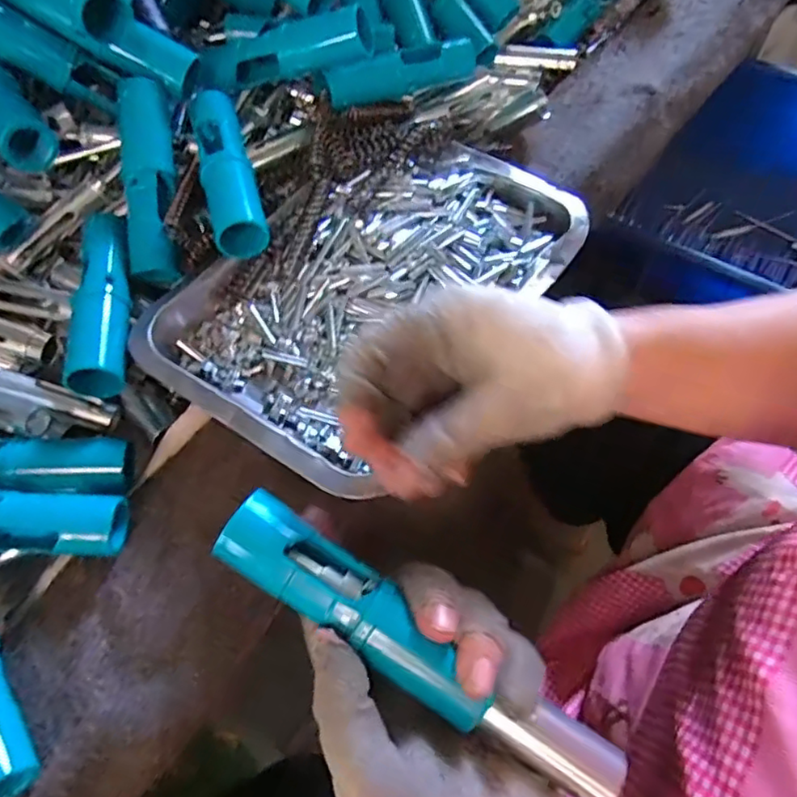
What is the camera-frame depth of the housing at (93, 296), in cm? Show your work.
Edge pixels: (106, 214), (92, 396)
True size across the view ≈ 10.6 cm
Size in pixels = sqrt((106 - 92)^2 + (396 - 214)^2) = 183 px
Focal length ≈ 600 px
Distance from the camera = focal length * true size / size in pixels = 600 * 10.6 / 183 = 34.8 cm
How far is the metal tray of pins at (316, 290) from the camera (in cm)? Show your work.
Edge pixels: (473, 148), (234, 433)
True size across the view ≈ 22.8 cm
Size in pixels = sqrt((473 - 234)^2 + (433 - 148)^2) = 372 px
Distance from the camera = focal length * true size / size in pixels = 600 * 22.8 / 372 = 36.8 cm
